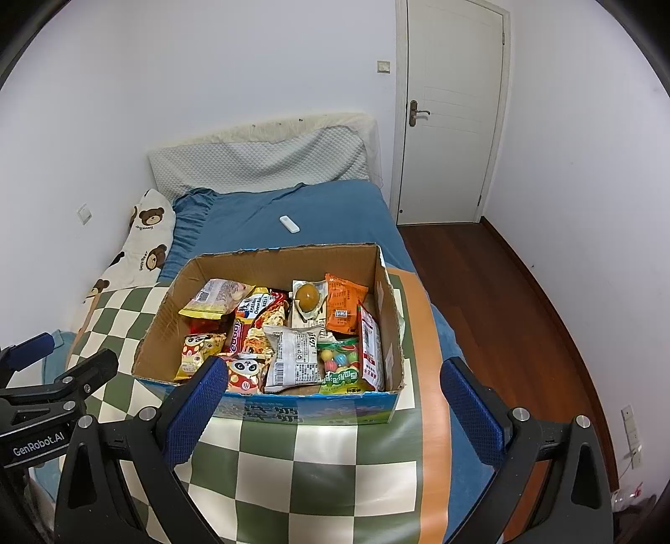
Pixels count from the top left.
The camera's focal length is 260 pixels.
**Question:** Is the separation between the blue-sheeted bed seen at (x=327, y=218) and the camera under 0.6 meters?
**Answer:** Nope.

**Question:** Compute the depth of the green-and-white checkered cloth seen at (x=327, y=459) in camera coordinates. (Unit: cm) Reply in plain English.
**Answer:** The depth of the green-and-white checkered cloth seen at (x=327, y=459) is 27.3 centimeters.

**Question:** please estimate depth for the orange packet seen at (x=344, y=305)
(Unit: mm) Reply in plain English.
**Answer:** From the viewpoint of this photo, the orange packet seen at (x=344, y=305) is 398 millimeters away.

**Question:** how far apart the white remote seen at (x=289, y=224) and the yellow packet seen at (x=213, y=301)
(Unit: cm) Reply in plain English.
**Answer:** A straight line from the white remote seen at (x=289, y=224) to the yellow packet seen at (x=213, y=301) would be 95.8 centimeters long.

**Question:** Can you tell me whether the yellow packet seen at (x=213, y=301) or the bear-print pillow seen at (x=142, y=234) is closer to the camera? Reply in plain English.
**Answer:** Of the yellow packet seen at (x=213, y=301) and the bear-print pillow seen at (x=142, y=234), the camera is closer to the yellow packet.

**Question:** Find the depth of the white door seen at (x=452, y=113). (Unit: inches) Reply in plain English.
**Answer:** In camera coordinates, the white door seen at (x=452, y=113) has a depth of 53.8 inches.

